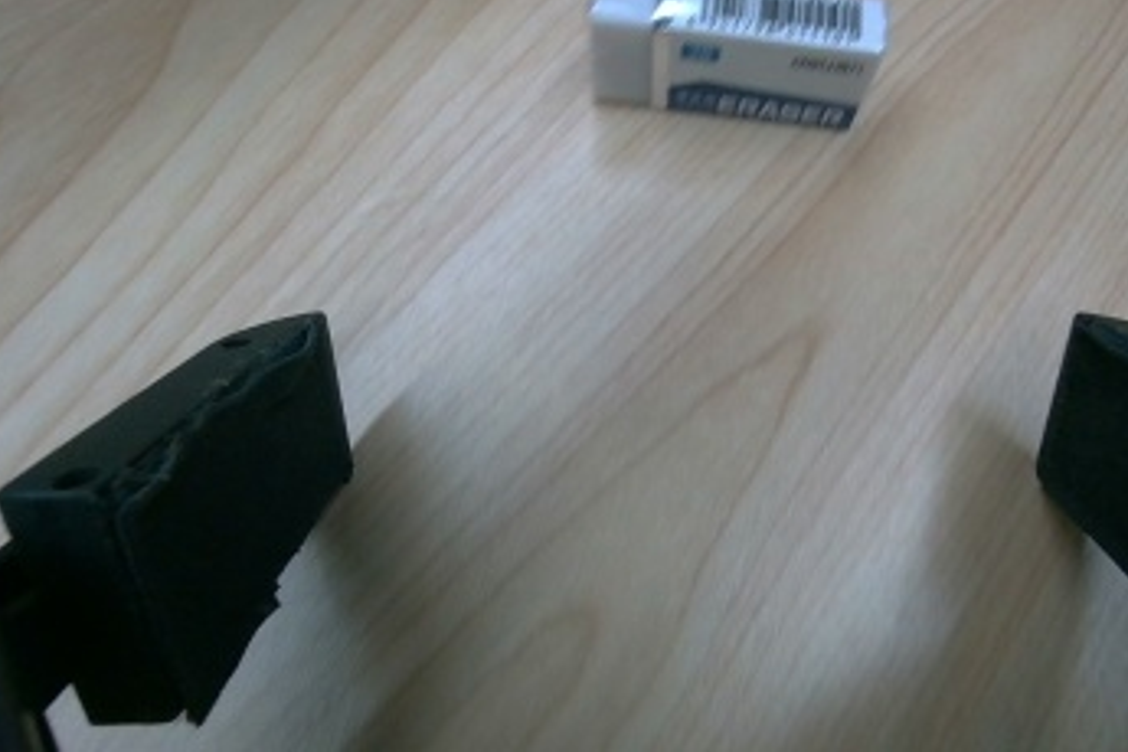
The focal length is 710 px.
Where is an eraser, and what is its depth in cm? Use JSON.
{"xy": [740, 57], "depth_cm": 10.5}
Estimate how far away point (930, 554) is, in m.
0.091
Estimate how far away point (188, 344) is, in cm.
10.1
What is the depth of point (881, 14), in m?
0.102
